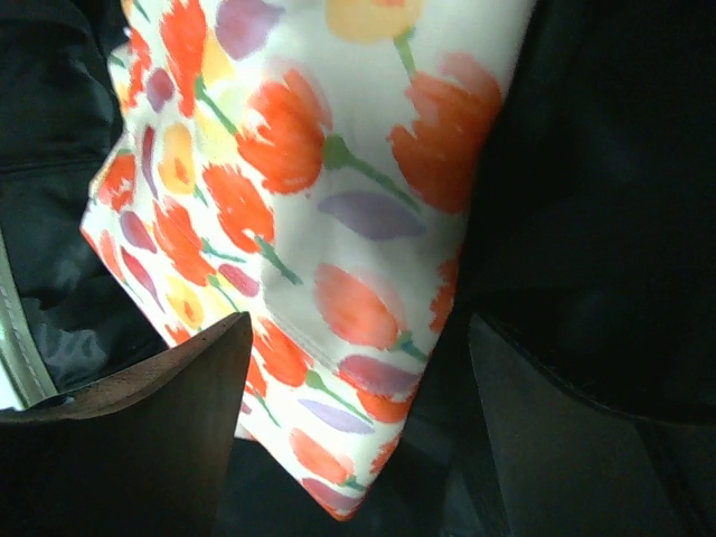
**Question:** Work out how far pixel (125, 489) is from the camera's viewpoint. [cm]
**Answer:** Its depth is about 7.2 centimetres.

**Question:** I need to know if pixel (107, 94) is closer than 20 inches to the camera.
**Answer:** yes

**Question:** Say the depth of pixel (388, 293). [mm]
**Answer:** It's 141 millimetres away.

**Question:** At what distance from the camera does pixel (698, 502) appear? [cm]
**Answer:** It's about 5.3 centimetres away.

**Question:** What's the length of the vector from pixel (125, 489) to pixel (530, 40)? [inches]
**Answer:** Straight line: 5.3 inches.

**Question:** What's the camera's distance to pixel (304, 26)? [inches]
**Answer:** Somewhere near 4.8 inches.

